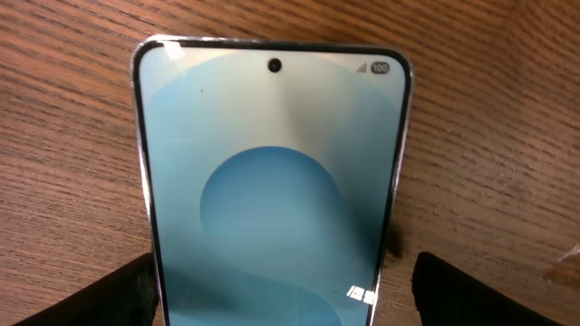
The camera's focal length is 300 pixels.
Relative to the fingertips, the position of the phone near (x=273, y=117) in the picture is higher.
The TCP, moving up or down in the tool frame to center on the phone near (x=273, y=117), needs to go 50 millimeters up.
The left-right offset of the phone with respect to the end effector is 3 millimeters to the left.
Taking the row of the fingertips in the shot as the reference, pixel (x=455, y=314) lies below it.
